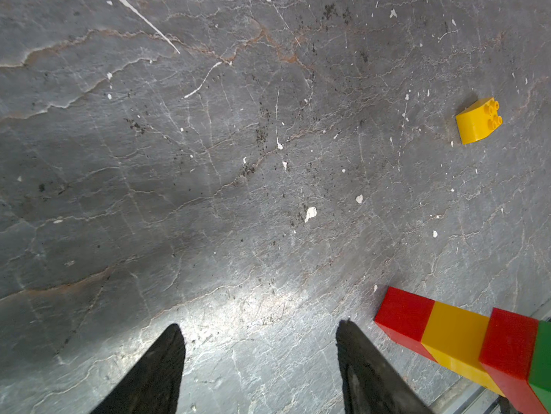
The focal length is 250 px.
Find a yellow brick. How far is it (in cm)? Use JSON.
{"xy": [453, 338], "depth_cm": 16.3}
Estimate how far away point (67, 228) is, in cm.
11.7
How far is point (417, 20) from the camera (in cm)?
25.1
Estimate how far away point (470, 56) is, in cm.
30.1
